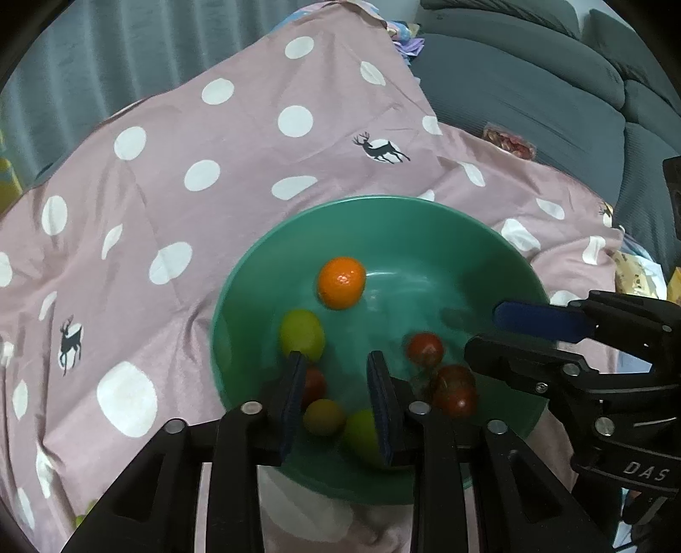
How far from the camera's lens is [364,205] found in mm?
203

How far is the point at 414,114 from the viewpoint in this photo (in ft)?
1.50

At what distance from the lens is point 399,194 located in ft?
1.12

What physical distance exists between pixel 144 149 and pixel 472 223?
53.1 centimetres

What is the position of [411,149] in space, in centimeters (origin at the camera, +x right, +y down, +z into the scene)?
(14.2, -27.4, 44.4)

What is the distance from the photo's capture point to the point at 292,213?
11.83 inches

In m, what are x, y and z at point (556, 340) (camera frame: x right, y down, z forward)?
(0.110, 0.025, 0.097)

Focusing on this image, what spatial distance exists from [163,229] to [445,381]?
400 millimetres

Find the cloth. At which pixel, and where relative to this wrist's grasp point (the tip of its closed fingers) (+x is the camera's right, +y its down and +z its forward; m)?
(170,213), offset (-0.265, -0.157, 0.211)

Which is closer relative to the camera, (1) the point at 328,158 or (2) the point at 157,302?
(2) the point at 157,302

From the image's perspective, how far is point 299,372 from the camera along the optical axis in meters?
0.10

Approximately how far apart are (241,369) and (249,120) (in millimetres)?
467

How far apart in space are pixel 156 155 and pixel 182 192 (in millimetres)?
110

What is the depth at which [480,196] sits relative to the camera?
0.37 metres

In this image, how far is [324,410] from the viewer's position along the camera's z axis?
0.505 ft

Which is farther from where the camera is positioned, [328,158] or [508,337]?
[328,158]

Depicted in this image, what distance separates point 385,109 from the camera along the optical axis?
1.407ft

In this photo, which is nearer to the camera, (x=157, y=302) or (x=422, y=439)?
(x=422, y=439)
